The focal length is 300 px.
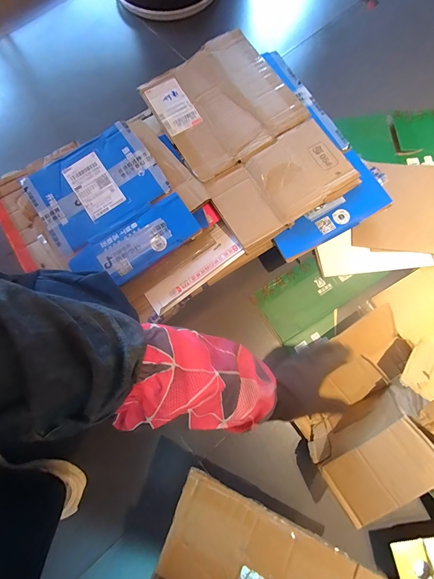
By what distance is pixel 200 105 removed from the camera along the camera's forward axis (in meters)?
0.638

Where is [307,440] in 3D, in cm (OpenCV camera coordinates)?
(16.1, 26.9, 52.6)

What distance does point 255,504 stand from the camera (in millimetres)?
339

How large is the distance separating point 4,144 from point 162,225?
2.387 feet

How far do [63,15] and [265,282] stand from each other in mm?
1069

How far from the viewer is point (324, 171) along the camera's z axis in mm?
569

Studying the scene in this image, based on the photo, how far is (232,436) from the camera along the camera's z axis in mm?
564

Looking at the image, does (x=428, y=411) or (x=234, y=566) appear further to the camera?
(x=428, y=411)

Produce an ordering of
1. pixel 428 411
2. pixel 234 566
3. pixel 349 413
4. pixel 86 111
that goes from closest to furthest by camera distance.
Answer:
pixel 234 566, pixel 428 411, pixel 349 413, pixel 86 111

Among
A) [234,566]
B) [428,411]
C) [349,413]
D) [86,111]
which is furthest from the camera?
[86,111]

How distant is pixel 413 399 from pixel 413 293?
0.244 m

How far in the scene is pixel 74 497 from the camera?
50.5 cm

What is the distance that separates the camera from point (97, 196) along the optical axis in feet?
1.878

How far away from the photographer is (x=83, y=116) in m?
0.944

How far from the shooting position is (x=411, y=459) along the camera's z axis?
401 millimetres

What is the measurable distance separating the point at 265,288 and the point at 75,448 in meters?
0.499

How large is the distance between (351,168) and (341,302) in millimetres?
265

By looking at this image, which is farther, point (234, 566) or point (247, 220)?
point (247, 220)

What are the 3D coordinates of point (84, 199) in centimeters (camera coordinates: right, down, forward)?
(-25.8, -17.5, 57.3)

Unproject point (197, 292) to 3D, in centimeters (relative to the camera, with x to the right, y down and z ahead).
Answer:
(-3.7, 0.5, 55.8)

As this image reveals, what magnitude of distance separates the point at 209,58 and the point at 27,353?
741 mm

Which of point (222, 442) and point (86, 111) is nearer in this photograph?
point (222, 442)

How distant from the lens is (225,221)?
1.921 feet
